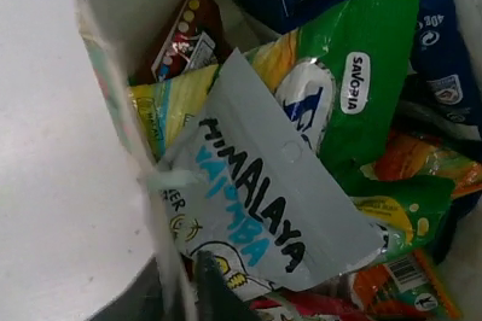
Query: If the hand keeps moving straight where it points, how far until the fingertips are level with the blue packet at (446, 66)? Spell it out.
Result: eight centimetres
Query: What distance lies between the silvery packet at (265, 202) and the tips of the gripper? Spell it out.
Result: five centimetres
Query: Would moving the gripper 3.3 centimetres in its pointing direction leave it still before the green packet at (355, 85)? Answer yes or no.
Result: yes
